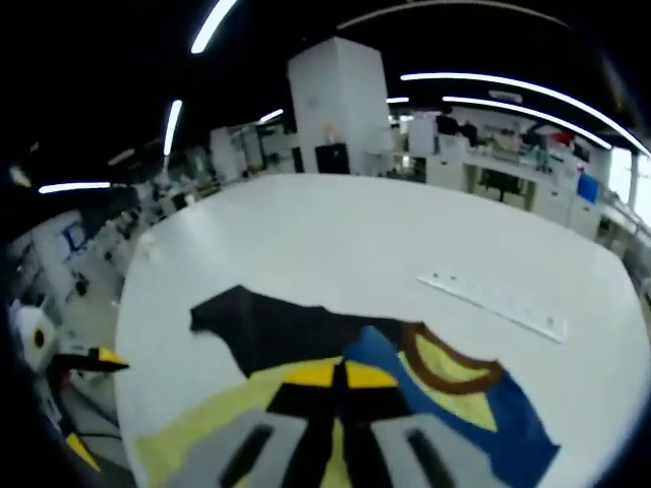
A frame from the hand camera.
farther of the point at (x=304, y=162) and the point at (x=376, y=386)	The point at (x=304, y=162)
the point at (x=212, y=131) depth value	416 centimeters
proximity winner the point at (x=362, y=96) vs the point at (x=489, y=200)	The point at (x=489, y=200)
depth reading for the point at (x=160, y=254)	60 centimeters
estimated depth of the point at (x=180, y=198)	367 centimeters
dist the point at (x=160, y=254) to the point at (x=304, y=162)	270 centimeters
